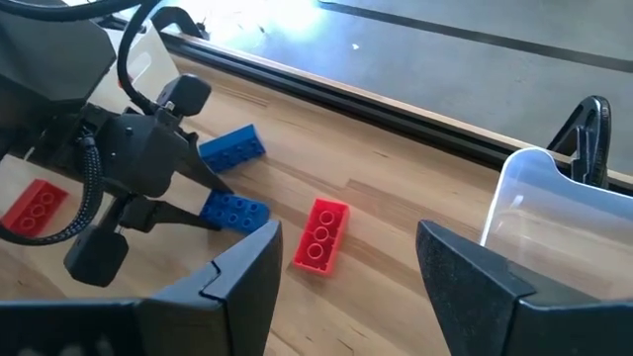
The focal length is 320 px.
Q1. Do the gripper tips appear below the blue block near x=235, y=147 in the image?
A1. yes

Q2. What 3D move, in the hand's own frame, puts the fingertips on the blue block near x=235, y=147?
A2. left: 106 millimeters, down: 34 millimeters and forward: 239 millimeters

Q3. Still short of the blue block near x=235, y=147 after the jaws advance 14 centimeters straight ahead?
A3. yes

